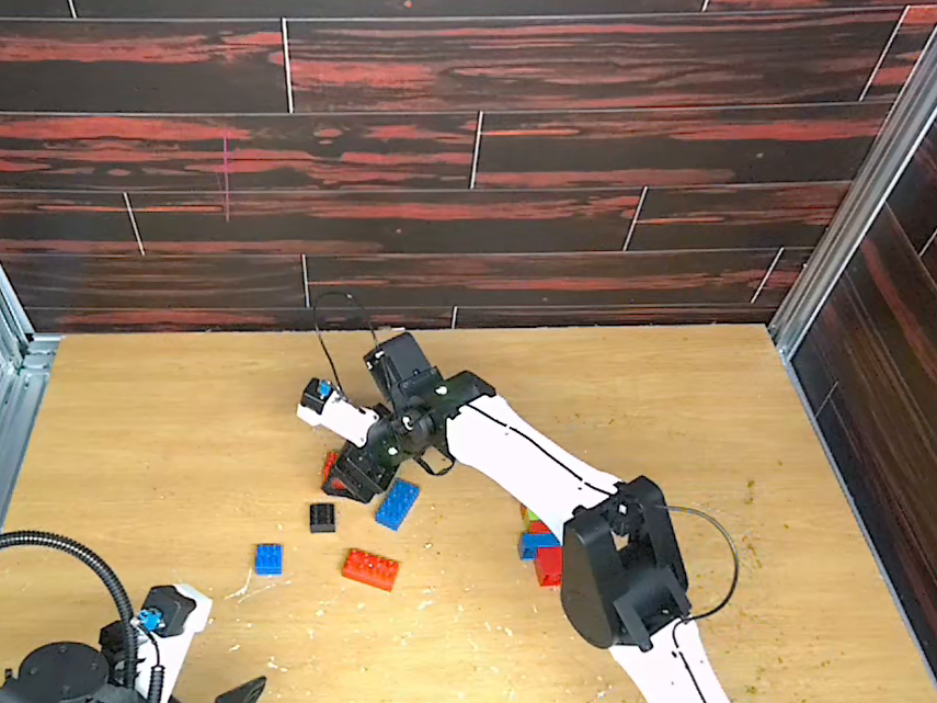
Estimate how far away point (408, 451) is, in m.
0.908
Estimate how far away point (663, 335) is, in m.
1.237
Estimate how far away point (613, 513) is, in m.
0.689
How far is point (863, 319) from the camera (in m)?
1.071
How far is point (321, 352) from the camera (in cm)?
94.3
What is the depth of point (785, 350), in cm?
124.6
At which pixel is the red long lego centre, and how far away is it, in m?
(360, 567), 0.968 m
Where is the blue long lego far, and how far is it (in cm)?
(396, 508), 102.2 cm
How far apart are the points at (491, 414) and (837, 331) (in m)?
0.670
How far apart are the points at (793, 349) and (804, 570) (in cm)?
42.2
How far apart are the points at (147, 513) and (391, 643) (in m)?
0.362
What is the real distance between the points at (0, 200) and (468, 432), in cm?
71.3
